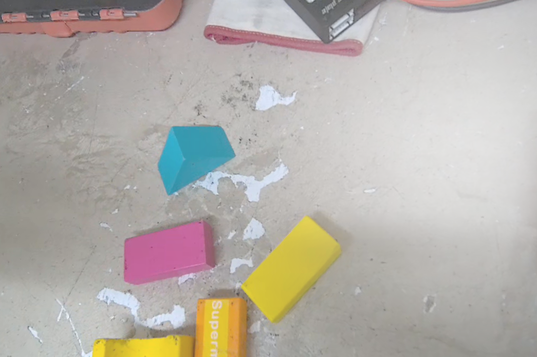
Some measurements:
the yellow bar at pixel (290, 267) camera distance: 21.0cm
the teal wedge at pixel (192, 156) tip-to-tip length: 5.6cm
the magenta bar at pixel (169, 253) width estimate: 3.1cm
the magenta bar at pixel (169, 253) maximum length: 6.4cm
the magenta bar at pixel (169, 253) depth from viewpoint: 23.6cm
